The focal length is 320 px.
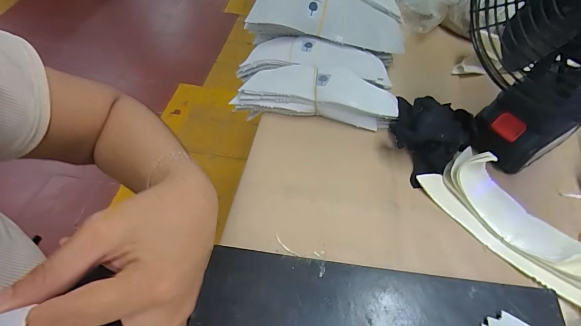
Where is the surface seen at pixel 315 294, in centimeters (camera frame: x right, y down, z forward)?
(2.2, 11.4, 27.7)

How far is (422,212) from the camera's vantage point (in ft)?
1.13

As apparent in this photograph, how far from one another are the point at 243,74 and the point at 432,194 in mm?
309

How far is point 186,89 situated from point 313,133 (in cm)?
130.3

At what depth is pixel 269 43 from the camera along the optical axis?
1.557ft

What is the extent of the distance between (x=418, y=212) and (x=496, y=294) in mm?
103

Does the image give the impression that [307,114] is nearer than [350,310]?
No

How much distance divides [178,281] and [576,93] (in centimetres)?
38.0

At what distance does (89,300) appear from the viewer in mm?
146

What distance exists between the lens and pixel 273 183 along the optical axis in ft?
1.24

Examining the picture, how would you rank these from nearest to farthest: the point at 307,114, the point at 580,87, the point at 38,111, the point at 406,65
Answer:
the point at 38,111 → the point at 580,87 → the point at 307,114 → the point at 406,65

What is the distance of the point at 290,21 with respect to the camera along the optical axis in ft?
1.42

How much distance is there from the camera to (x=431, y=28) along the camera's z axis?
1.703 feet

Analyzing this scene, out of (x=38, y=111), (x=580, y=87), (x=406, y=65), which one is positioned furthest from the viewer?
(x=406, y=65)

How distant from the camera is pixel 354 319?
26.2cm

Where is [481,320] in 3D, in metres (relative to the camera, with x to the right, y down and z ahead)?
(0.158, 0.130, 0.258)

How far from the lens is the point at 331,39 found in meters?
0.44

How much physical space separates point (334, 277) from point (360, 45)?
12.17 inches

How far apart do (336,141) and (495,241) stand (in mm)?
205

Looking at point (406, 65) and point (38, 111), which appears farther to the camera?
point (406, 65)

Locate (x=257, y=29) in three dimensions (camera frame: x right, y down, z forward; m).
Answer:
(-0.047, -0.196, 0.489)

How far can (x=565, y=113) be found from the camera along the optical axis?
0.32 m

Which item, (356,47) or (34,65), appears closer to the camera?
(34,65)
